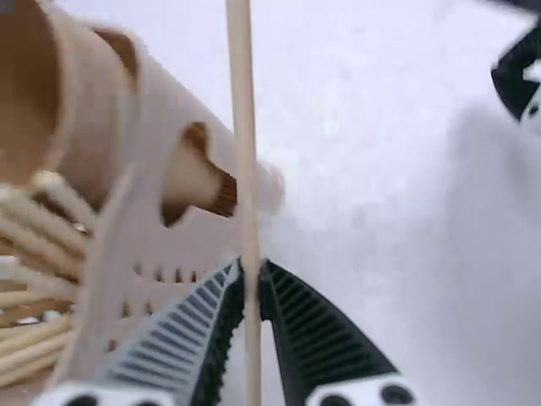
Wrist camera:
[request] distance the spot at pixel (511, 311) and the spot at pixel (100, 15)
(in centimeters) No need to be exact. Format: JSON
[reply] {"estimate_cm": 37}
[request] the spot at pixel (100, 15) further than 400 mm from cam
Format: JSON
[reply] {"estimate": false}
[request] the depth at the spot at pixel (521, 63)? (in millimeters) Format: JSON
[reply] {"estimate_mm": 202}
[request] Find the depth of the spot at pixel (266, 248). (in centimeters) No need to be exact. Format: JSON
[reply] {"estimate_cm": 26}
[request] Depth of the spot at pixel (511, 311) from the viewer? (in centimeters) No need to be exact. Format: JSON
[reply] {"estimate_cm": 22}
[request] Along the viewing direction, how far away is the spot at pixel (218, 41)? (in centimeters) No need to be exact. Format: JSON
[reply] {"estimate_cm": 29}
